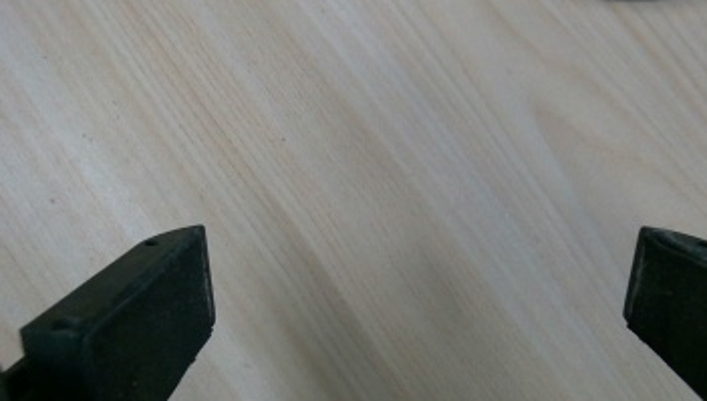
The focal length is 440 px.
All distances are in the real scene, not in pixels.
What is the direct line distance between pixel (544, 101) and pixel (363, 319)? Don't use digits.
Answer:
Ninety-seven millimetres.
How far is pixel (176, 327) from me, looking through this camera? Don't use digits.
Answer:
Seventy-seven millimetres.
From this vantage point, how far off is pixel (363, 319)? Don't use digits.
Answer:
One hundred thirty-five millimetres.
